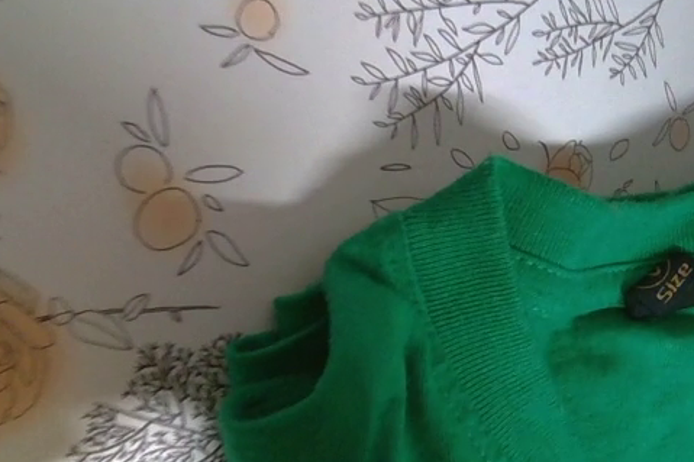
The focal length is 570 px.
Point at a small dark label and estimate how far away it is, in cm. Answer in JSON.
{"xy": [670, 290], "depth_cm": 13.0}
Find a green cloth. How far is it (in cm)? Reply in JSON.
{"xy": [464, 346], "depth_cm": 10.2}
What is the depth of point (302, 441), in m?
0.102
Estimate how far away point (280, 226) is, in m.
0.116
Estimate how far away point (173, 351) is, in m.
0.110
